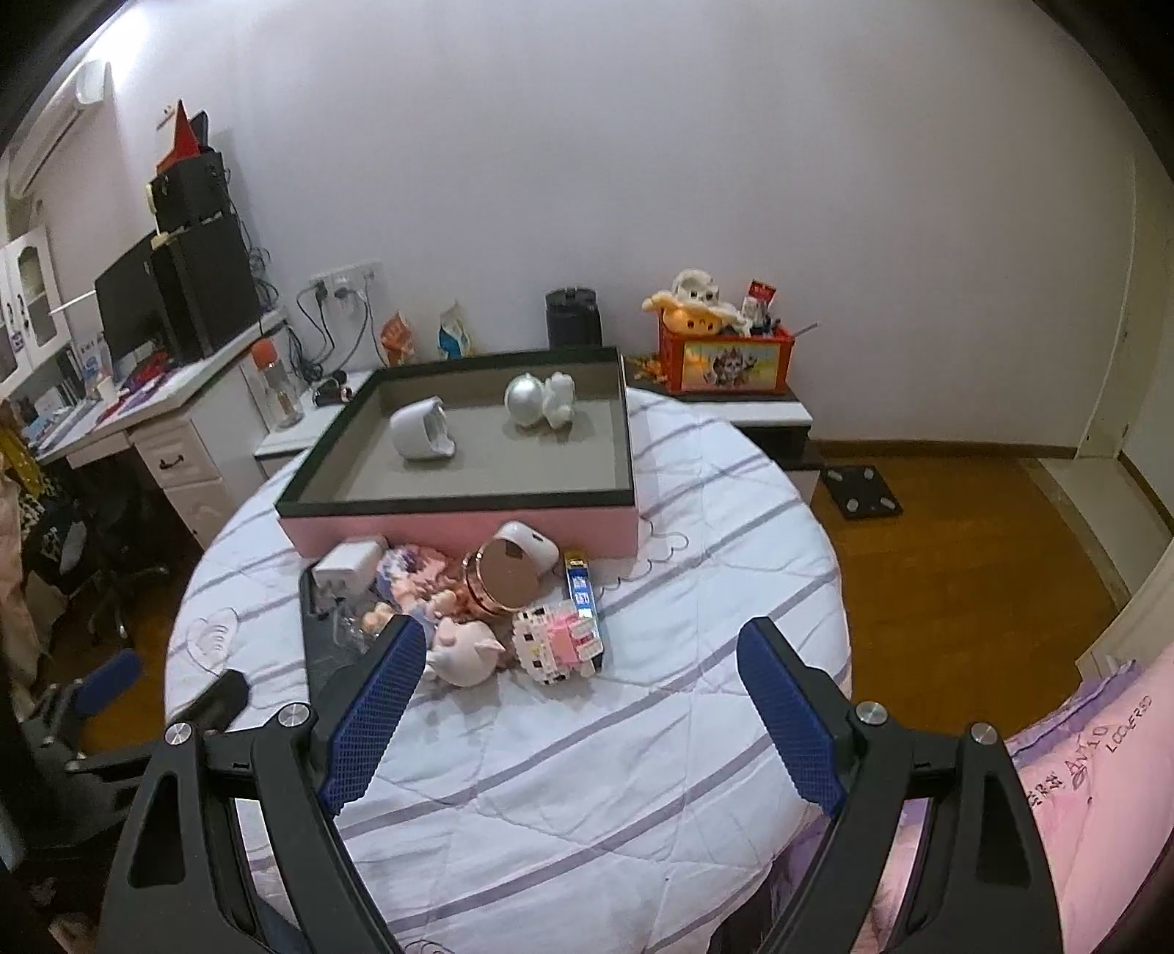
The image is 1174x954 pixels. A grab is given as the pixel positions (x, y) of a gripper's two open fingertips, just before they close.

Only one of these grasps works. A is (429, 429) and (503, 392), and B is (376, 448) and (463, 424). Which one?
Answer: B

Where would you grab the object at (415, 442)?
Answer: [[381, 456], [462, 416]]

